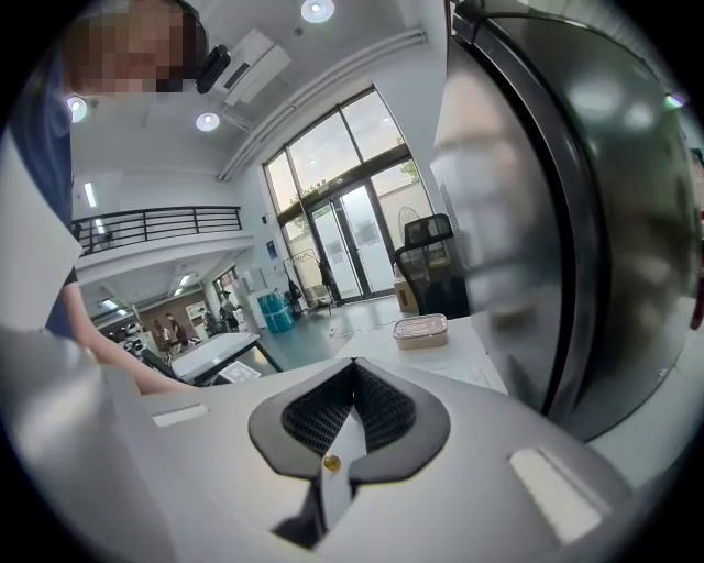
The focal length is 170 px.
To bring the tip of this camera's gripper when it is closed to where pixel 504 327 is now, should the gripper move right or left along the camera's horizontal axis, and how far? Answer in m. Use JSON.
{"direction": "right", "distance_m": 0.233}

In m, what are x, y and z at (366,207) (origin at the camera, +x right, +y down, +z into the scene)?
(0.238, -1.401, 3.146)

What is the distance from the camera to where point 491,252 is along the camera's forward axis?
19.8 cm

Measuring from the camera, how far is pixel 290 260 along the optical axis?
401.4 centimetres

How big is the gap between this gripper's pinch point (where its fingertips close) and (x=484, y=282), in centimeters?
28.4

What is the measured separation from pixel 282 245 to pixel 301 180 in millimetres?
1641

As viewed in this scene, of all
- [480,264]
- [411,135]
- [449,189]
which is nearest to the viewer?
[480,264]

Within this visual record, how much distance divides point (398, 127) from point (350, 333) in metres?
3.603

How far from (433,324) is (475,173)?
409mm

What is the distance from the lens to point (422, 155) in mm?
2247

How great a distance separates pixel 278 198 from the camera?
385.3 cm

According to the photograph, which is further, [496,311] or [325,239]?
[325,239]

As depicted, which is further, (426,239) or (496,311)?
(426,239)

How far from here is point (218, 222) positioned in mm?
3546

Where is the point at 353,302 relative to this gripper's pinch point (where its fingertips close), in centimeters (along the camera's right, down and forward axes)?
(-1.9, 51.8, 361.5)

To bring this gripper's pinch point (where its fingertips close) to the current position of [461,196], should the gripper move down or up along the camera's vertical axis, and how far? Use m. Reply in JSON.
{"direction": "up", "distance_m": 0.194}

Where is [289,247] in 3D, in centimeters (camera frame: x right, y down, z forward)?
(-164.9, -75.8, 402.4)

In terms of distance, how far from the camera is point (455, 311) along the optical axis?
3.062 ft

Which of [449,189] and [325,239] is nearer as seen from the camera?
[449,189]

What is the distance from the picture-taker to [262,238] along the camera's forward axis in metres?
3.943

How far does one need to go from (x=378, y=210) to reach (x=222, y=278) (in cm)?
561.7

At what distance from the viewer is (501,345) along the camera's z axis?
215 mm

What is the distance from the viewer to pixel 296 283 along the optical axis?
4.029m

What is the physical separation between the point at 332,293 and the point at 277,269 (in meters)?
1.541

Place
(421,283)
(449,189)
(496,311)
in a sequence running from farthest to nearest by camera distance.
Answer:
(421,283)
(449,189)
(496,311)

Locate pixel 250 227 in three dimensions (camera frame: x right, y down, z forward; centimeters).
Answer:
(-288.0, -139.8, 403.7)

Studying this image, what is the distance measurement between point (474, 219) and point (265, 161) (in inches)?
212.32
